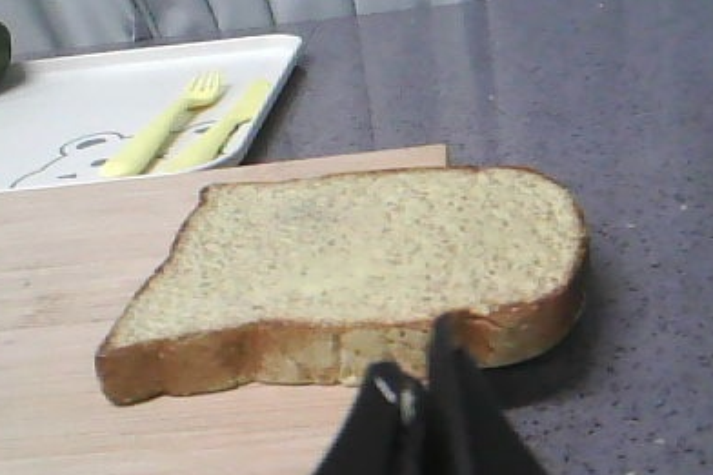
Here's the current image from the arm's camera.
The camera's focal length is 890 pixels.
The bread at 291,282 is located 162 millimetres from the end effector's fingertips.
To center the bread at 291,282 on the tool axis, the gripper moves 39 millimetres left and 54 millimetres down.
